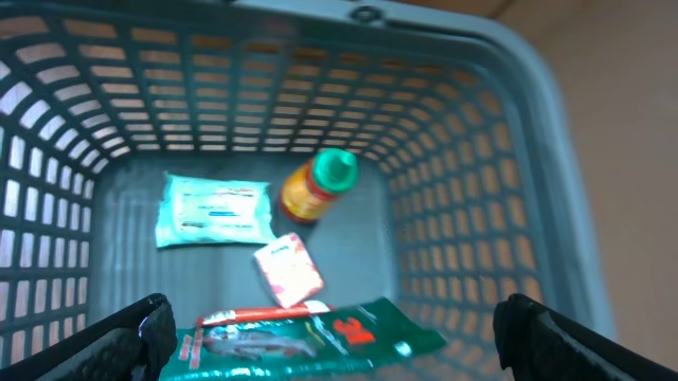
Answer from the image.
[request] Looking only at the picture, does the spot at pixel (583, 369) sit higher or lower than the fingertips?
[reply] lower
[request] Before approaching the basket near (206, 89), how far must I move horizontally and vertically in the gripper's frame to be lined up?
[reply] 11.6cm to the left / 2.1cm up
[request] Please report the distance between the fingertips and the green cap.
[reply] 21.0cm
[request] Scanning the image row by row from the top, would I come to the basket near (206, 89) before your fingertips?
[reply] yes
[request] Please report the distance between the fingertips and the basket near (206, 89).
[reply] 26.1cm
